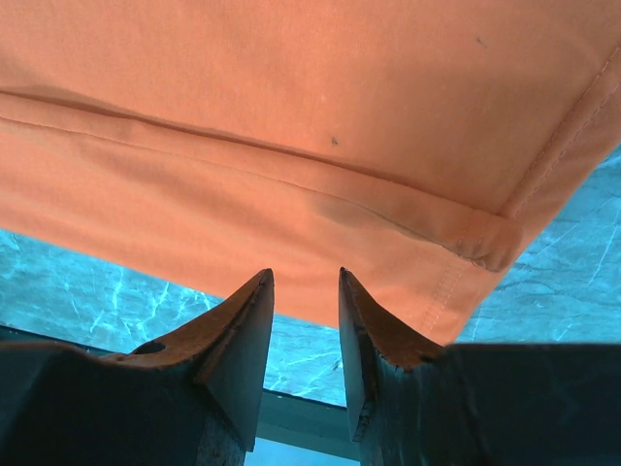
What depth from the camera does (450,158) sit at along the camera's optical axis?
14.2cm

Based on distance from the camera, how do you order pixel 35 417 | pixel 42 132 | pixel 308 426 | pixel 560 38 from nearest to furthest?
pixel 35 417 → pixel 560 38 → pixel 42 132 → pixel 308 426

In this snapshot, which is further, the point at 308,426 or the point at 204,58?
the point at 308,426

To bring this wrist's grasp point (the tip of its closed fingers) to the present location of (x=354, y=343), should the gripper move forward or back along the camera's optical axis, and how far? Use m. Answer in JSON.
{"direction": "back", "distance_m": 0.058}

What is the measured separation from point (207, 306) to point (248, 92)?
158 mm

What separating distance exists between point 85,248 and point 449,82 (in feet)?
0.728

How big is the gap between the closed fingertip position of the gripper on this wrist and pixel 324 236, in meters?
0.038

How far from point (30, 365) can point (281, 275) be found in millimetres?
179

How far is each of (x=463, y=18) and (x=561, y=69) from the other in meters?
0.034

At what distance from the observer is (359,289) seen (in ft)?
0.391

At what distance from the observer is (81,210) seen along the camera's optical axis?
0.681ft

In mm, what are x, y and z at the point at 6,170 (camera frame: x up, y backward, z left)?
(32, -198, 164)

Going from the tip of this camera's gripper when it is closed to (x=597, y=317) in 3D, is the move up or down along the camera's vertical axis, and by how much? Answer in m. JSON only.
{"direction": "down", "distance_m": 0.024}

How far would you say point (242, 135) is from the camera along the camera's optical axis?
0.507 ft

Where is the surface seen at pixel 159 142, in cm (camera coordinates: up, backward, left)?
(3.8, -16.3, 6.8)

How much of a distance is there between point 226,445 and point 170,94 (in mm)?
124

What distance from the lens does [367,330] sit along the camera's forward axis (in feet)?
0.285

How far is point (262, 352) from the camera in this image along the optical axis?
128 millimetres

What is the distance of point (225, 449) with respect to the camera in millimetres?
83

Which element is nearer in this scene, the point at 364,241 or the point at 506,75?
the point at 506,75

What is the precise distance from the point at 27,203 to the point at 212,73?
0.503 feet

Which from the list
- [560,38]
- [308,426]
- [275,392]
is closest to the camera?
[560,38]

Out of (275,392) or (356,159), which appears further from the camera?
(275,392)

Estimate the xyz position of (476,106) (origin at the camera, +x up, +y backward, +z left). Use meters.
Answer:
(0.042, -0.127, -0.053)

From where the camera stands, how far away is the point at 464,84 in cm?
12.3

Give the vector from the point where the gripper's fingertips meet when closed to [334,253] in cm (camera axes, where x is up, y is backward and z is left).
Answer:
(0.7, -4.0, -1.3)

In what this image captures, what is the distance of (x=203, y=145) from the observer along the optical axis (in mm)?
160
